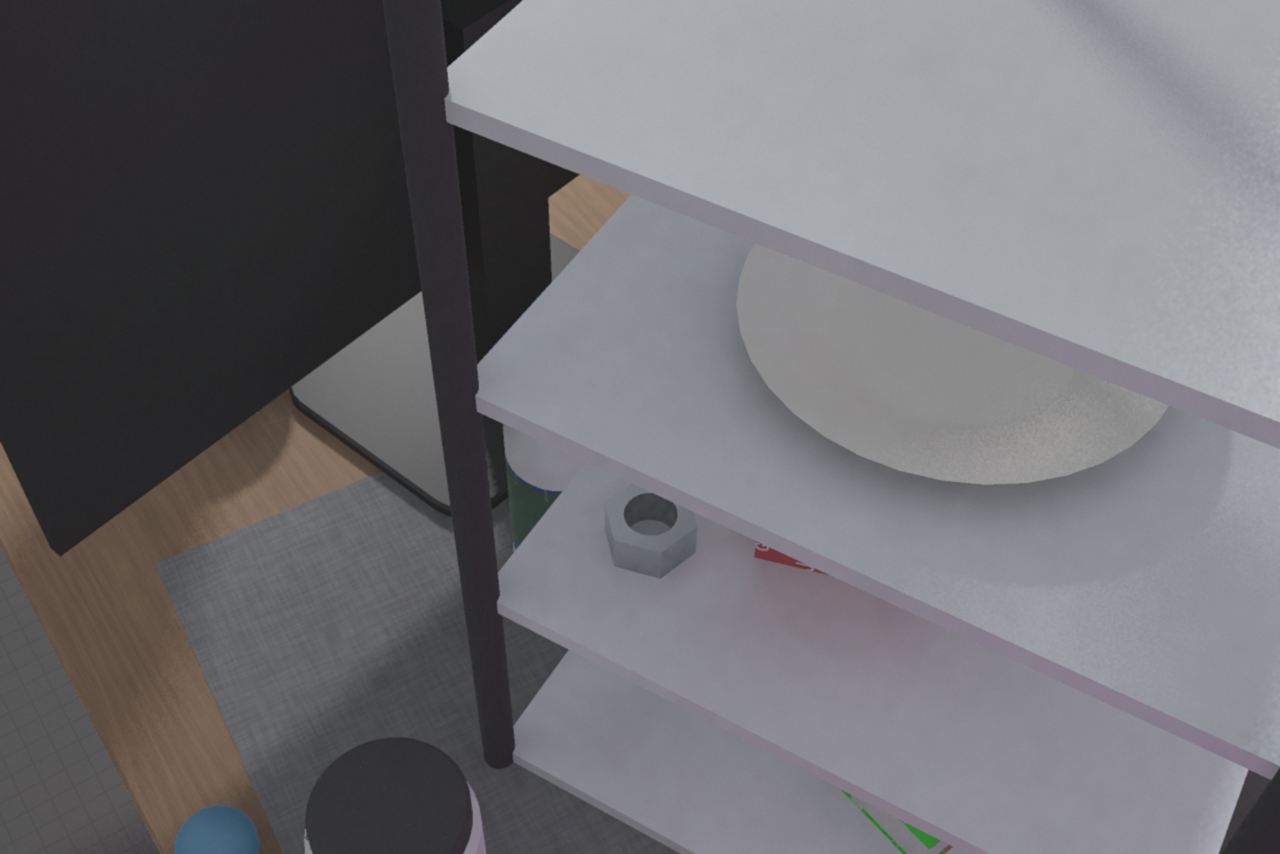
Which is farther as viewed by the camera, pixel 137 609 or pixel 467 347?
pixel 137 609

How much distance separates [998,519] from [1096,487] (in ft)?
0.13

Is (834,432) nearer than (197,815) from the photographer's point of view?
Yes

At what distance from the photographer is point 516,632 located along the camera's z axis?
2.776 ft

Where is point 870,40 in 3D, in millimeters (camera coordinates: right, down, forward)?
(75, -126, 497)

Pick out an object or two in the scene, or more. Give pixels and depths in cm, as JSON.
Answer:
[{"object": "monitor", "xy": [231, 242], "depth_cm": 73.0}]

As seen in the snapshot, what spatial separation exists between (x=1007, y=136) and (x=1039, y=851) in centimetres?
29.9

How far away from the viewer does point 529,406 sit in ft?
1.89

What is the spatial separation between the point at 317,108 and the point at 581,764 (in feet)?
1.16

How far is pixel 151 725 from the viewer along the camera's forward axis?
80.6 centimetres

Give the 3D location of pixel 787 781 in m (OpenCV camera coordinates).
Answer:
(0.076, 0.182, 0.778)

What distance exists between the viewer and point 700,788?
775 mm

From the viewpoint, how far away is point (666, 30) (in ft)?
1.64

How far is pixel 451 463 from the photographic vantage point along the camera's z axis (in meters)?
0.60

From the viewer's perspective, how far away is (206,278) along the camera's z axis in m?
0.73

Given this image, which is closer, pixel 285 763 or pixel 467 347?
pixel 467 347

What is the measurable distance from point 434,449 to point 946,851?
37.8cm

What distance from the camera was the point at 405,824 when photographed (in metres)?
0.66
